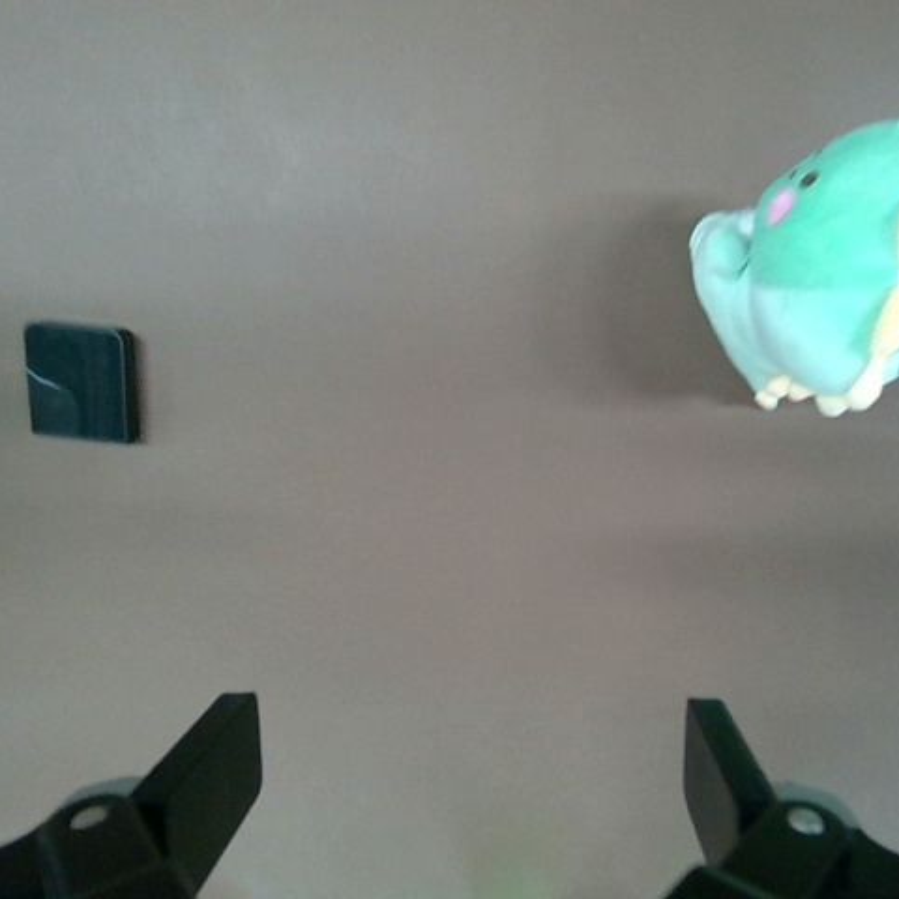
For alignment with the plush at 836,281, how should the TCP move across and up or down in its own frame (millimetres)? 152 millimetres right, then 117 millimetres up.
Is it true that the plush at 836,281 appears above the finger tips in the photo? Yep.
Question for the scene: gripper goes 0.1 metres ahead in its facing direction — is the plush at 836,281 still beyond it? Yep.
